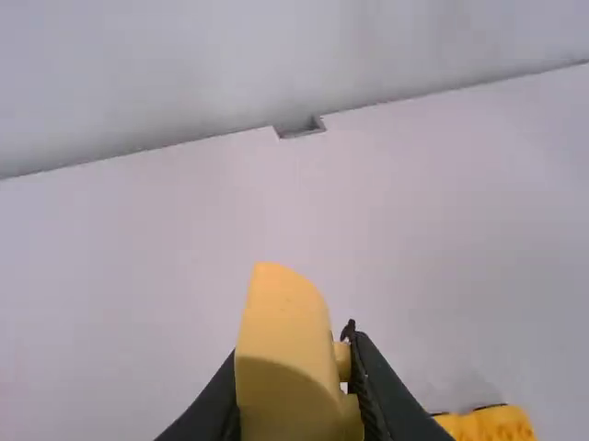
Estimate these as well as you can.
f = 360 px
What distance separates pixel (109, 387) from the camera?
28.0 cm

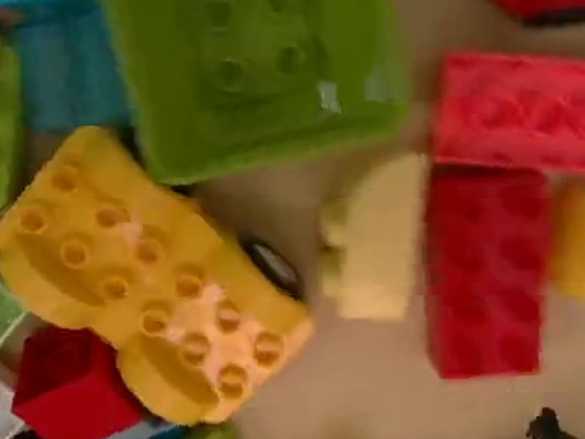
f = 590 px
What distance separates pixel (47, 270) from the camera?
17.1 cm

